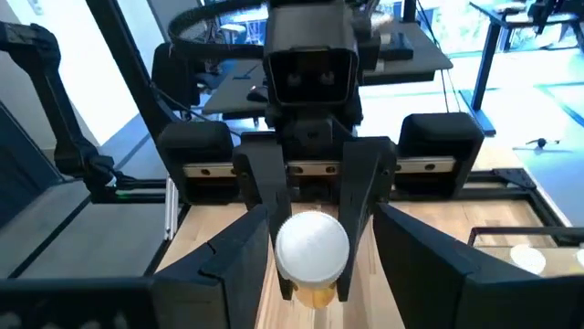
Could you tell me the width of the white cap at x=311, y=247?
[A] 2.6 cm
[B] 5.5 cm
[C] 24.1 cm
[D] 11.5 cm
[A]

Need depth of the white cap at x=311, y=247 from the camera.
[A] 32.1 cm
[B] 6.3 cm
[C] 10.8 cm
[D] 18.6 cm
[C]

